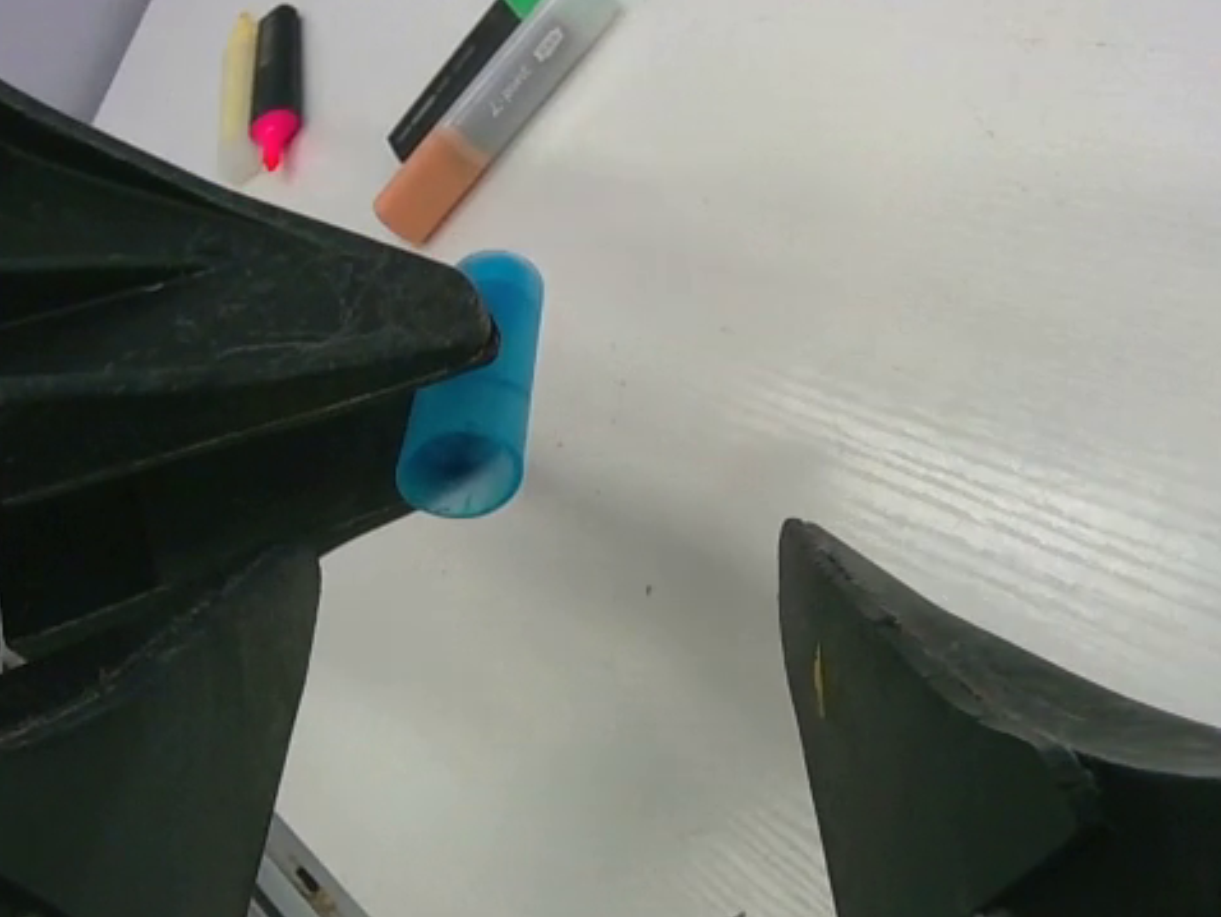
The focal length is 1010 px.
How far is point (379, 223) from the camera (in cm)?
41.0
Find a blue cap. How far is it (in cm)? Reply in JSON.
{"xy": [468, 422], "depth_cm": 13.3}
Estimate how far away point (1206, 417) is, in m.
0.22
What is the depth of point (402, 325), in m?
0.13
